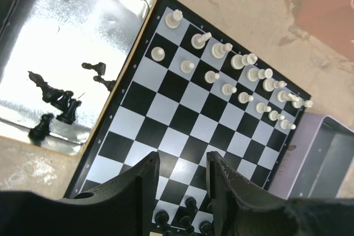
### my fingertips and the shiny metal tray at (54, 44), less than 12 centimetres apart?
Nope

